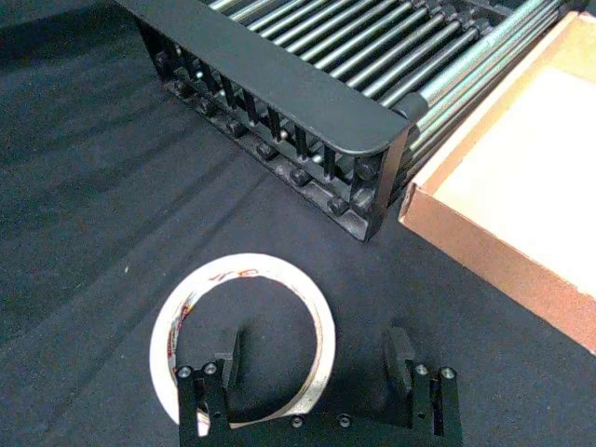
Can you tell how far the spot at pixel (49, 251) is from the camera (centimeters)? about 22.8 cm
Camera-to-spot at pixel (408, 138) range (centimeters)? about 17.4 cm
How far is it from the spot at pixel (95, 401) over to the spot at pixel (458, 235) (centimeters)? about 20.2 cm
